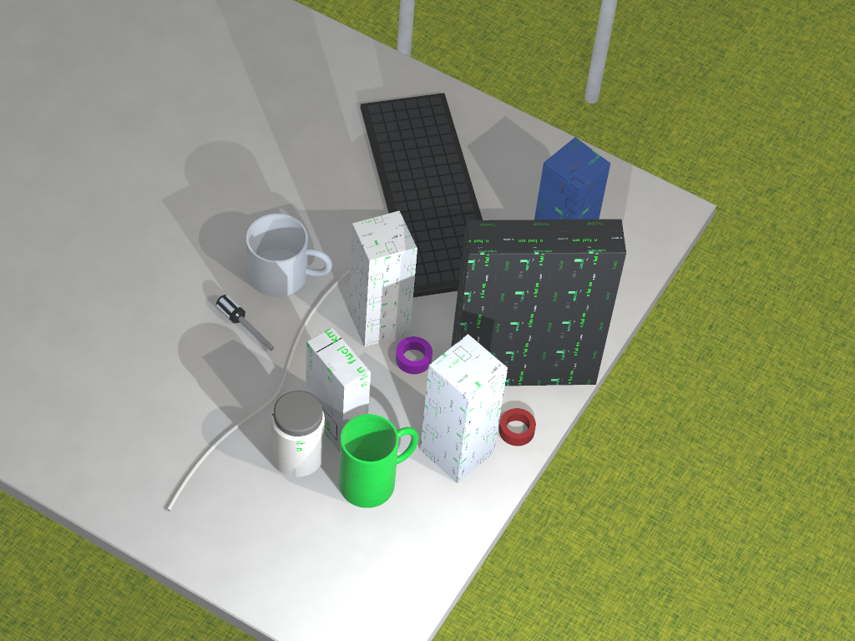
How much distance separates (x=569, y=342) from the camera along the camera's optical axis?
268.5cm

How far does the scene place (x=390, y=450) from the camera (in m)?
2.630

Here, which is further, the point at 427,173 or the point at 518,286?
the point at 427,173

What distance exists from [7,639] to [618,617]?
100.0 centimetres

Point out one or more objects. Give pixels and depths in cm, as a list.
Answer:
- screwdriver (239, 316): 278.4 cm

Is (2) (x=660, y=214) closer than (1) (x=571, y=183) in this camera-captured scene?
No

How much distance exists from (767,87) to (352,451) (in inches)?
67.61

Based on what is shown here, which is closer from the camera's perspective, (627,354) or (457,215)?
(457,215)

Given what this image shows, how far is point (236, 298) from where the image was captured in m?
2.823

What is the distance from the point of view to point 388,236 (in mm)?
2648

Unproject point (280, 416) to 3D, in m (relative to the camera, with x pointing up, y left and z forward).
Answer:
(-0.124, 0.188, 2.579)

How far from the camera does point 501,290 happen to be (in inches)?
101.50

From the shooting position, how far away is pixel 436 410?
258.9cm

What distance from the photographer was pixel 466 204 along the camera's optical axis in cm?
292.1

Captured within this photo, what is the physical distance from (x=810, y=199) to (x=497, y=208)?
113.2 centimetres

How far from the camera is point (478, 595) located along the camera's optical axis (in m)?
3.346

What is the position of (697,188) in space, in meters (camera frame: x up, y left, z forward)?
(0.255, -0.521, 3.876)

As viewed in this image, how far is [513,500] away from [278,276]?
1.498ft
